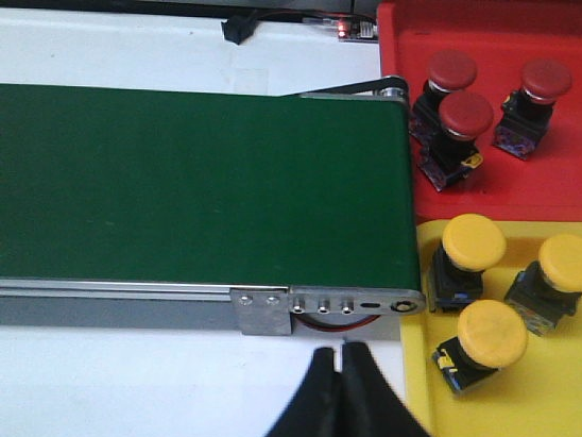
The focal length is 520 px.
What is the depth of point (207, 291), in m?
0.30
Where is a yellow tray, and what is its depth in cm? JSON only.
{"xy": [571, 430], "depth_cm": 33.1}
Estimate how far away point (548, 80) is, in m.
0.38
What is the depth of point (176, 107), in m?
0.36
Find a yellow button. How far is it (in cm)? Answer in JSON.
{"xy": [571, 263], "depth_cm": 30.5}
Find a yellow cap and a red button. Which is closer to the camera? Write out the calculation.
Yellow cap: at (473, 239), depth ≈ 31.1 cm
Red button: at (451, 69), depth ≈ 38.4 cm
Comparison: 31.1 < 38.4
Closer: yellow cap
